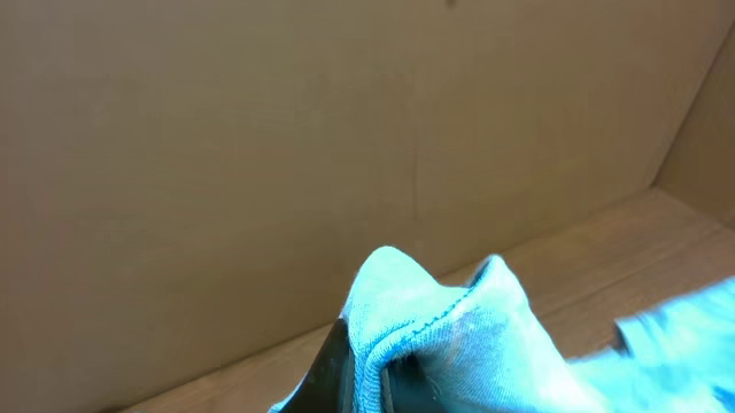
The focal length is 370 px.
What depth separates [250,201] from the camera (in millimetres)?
494

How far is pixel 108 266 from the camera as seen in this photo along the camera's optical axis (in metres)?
0.471

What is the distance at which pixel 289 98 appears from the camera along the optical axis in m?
0.427

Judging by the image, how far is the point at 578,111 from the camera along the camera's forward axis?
0.657m

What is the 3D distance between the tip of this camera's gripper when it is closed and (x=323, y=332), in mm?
671

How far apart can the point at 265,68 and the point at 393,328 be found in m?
0.375

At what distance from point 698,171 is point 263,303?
0.979 m

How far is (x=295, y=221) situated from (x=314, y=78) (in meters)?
0.212

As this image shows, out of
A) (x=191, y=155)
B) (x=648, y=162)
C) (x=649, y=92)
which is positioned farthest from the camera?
(x=648, y=162)

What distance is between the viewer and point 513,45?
1.692ft

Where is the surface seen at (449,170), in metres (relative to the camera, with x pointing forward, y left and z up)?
(0.613, -0.132, 0.061)

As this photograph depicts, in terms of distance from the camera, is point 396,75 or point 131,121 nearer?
point 131,121

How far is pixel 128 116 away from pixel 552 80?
586 mm

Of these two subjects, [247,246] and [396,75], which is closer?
[396,75]

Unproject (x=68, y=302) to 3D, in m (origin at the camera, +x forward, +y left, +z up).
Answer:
(0.480, 0.392, -0.123)

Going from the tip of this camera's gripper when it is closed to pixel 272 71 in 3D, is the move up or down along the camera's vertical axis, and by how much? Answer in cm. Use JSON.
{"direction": "up", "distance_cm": 18.0}

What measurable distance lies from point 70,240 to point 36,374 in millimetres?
264

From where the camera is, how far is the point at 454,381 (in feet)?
0.307

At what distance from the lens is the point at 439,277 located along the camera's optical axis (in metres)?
0.794

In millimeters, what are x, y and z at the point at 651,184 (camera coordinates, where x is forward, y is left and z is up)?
(935, -716, 60)

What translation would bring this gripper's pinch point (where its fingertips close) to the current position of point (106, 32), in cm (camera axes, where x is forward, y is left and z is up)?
(23.0, 23.1, 18.8)

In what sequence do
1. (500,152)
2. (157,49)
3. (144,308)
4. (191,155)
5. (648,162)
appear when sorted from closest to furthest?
(157,49), (191,155), (144,308), (500,152), (648,162)

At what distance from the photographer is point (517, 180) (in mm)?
702

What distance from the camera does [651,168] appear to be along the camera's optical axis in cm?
88.1

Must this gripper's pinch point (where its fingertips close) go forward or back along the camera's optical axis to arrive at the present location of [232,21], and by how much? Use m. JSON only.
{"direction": "forward", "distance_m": 0.259}

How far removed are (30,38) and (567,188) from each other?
0.860 m

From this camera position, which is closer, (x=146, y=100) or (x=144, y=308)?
(x=146, y=100)
